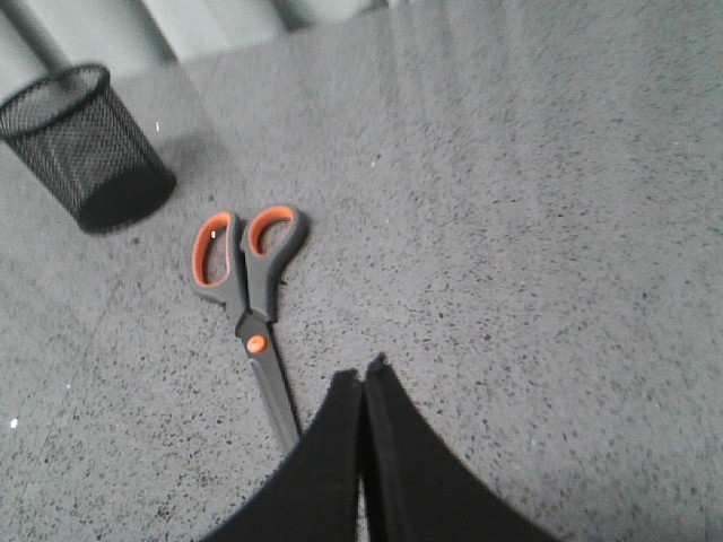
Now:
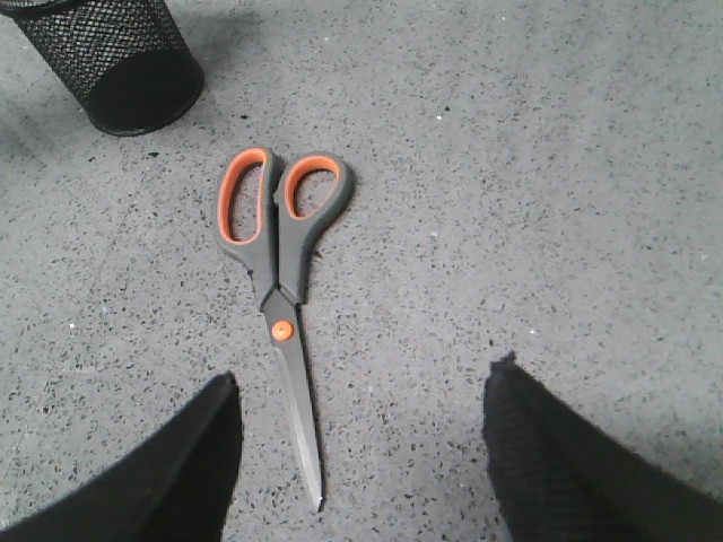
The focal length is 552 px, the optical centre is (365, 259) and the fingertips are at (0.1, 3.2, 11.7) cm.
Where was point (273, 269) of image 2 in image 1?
[244, 298]
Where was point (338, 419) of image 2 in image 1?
[314, 407]
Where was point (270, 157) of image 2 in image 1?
[233, 217]
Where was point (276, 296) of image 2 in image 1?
[249, 320]
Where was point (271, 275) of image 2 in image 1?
[242, 303]
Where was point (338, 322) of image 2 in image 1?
[306, 330]
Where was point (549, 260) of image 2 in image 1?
[479, 242]
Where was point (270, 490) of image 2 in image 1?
[259, 480]
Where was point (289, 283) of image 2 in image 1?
[259, 306]
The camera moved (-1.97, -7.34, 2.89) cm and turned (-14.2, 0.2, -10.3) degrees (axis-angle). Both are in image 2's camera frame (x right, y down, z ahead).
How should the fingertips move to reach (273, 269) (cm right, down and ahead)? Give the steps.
In image 1: (244, 298)
Lens distortion: small
With the camera's turn undone = (244, 298) rotated by (14.2, -0.2, 10.3) degrees = (247, 138)
Shift in y = 138 − 269 = -131 px
Pixels from centre = 138 − 259 = -121 px
Depth = (focal length × move down − pixels from centre × move ahead) / shift = (552 × (-7.34) − (-121) × 2.89) / (-131) = (-4051.68 − (-349.69)) / (-131) = -3701.99 / (-131) = 28.3 cm
Right of the camera = (x − centre x) × depth / focal length = (273 − 365) × 28.3 / 552 = -4.7 cm
Down from the camera = (y − centre y) × depth / focal length = (269 − 259) × 28.3 / 552 = 0.5 cm
From the fingertips = (right, down, depth) − fingertips = (-4.7, 0.5, 28.3) − (0.1, 3.2, 11.7) = (-4.8, -2.7, 16.6) cm
Would closing now pinch that exact spot? no
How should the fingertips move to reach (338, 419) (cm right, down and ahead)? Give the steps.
In image 1: (314, 407)
Lens distortion: small
With the camera's turn undone = (314, 407) rotated by (14.2, -0.2, 10.3) degrees = (301, 256)
Shift in y = 256 − 419 = -163 px
Pixels from centre = 256 − 259 = -3 px
Depth = (focal length × move down − pixels from centre × move ahead) / shift = (552 × (-7.34) − (-3) × 2.89) / (-163) = (-4051.68 − (-8.67)) / (-163) = -4043.01 / (-163) = 24.8 cm
Right of the camera = (x − centre x) × depth / focal length = (338 − 365) × 24.8 / 552 = -1.2 cm
Down from the camera = (y − centre y) × depth / focal length = (419 − 259) × 24.8 / 552 = 7.2 cm
From the fingertips = (right, down, depth) − fingertips = (-1.2, 7.2, 24.8) − (0.1, 3.2, 11.7) = (-1.3, 4.0, 13.1) cm
Would closing now pinch that exact spot? no
